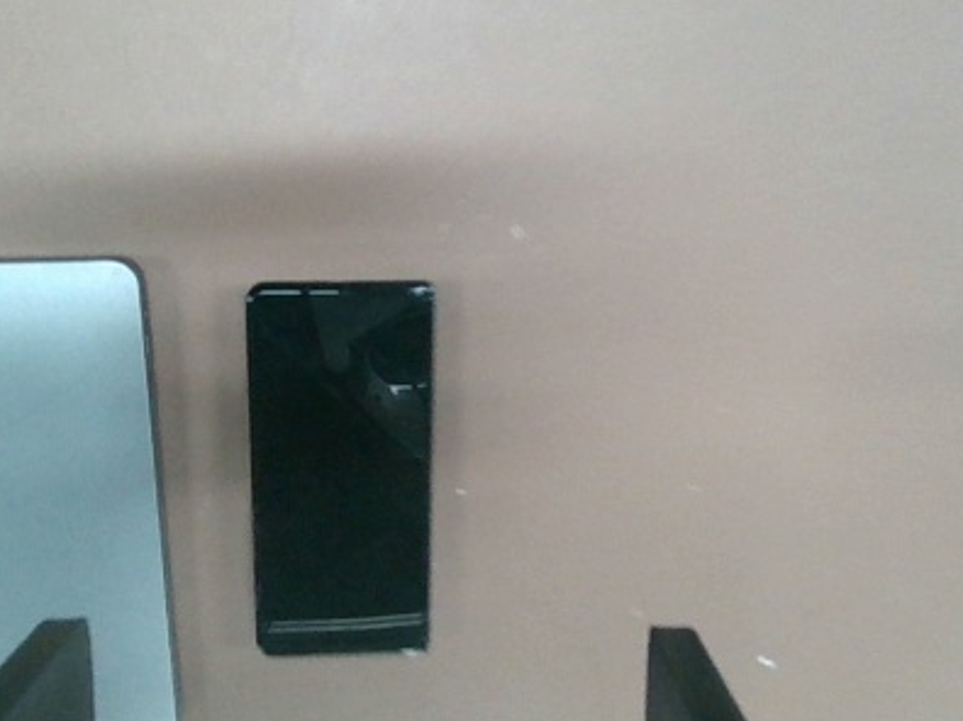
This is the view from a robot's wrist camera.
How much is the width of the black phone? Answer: The black phone measures 7.0 cm across.
